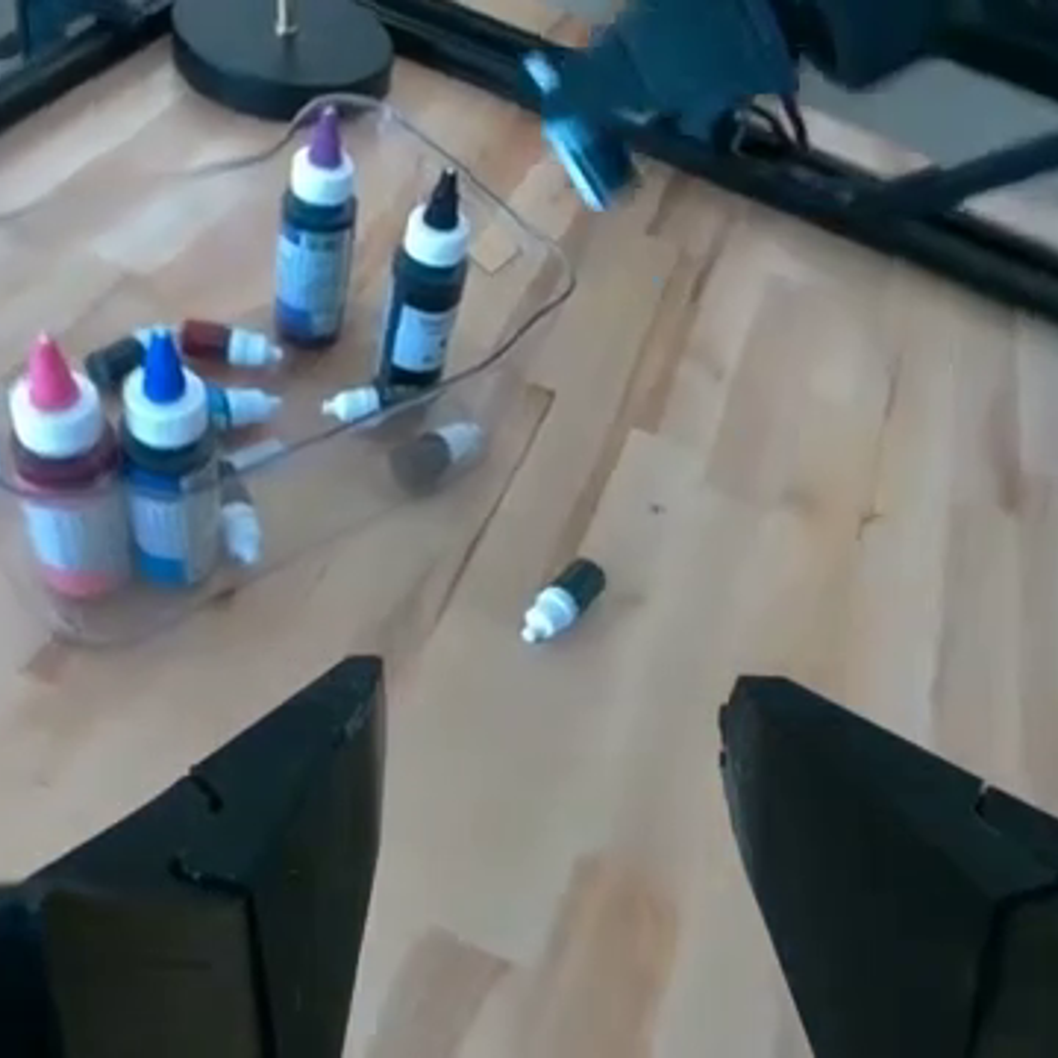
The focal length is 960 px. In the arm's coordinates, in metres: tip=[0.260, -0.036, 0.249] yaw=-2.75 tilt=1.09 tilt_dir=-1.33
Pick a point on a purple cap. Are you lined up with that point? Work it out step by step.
Purple cap: pixel (324, 151)
Where the gripper would land if lowered vertically: below the image
Gap right in the image ≈ -0.046 m
Gap up in the image ≈ 0.352 m
Image right, in the arm's axes = (cos(yaw), sin(yaw)) = (cos(-2.75), sin(-2.75)) = (-0.924, -0.382)
Image up, in the arm's axes = (-sin(yaw), cos(yaw)) = (0.382, -0.924)
Move = gap right * image right + gap up * image up = -0.046 * (-0.924, -0.382) + 0.352 * (0.382, -0.924) = (0.177, -0.308) m
New position = tip + move = (0.260, -0.036) + (0.177, -0.308) = (0.437, -0.344) m
Length of the move = sqrt(0.177^2 + (-0.308)^2) = 0.355 m
Lined up (within 0.02 m)? 0.355 >= 0.02, so no
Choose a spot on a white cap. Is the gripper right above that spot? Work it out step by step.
White cap: pixel (166, 427)
Where the gripper would land if lowered vertically: below the image
Gap right in the image ≈ -0.079 m
Gap up in the image ≈ 0.185 m
Image right, in the arm's axes = (cos(yaw), sin(yaw)) = (cos(-2.75), sin(-2.75)) = (-0.924, -0.382)
Image up, in the arm's axes = (-sin(yaw), cos(yaw)) = (0.382, -0.924)
Move = gap right * image right + gap up * image up = -0.079 * (-0.924, -0.382) + 0.185 * (0.382, -0.924) = (0.144, -0.141) m
New position = tip + move = (0.260, -0.036) + (0.144, -0.141) = (0.404, -0.177) m
Length of the move = sqrt(0.144^2 + (-0.141)^2) = 0.202 m
Lined up (within 0.02 m)? 0.202 >= 0.02, so no
